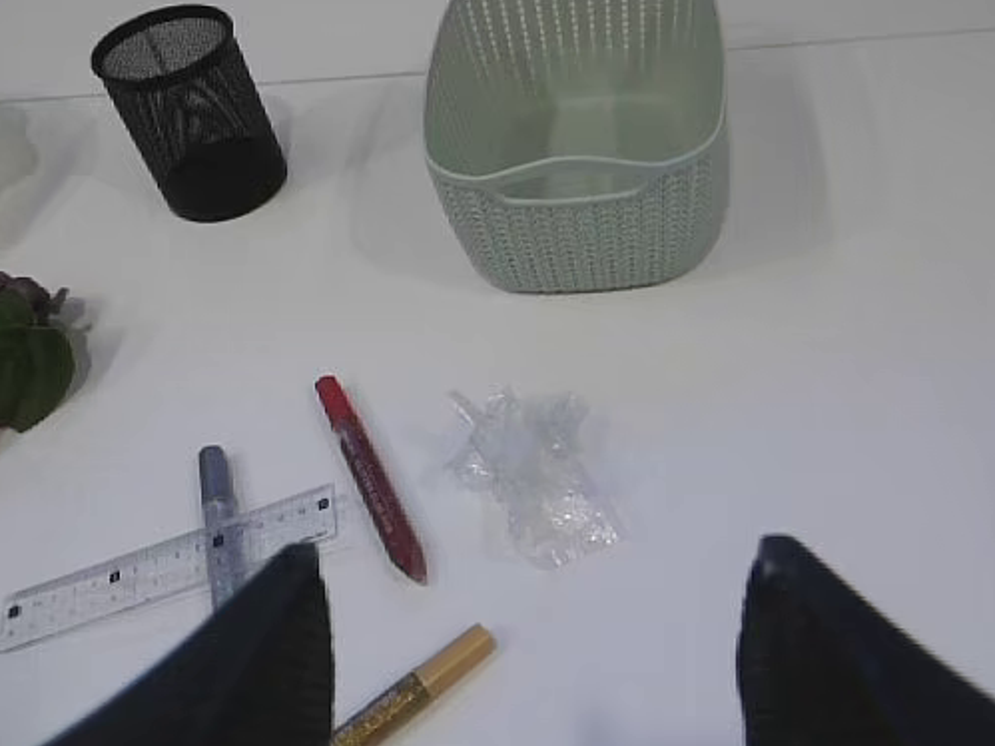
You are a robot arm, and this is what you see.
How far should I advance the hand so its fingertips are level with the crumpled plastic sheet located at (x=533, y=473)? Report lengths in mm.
Looks like 292 millimetres.

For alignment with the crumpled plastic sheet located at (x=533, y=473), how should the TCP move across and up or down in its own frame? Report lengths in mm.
It's 6 millimetres right and 162 millimetres down.

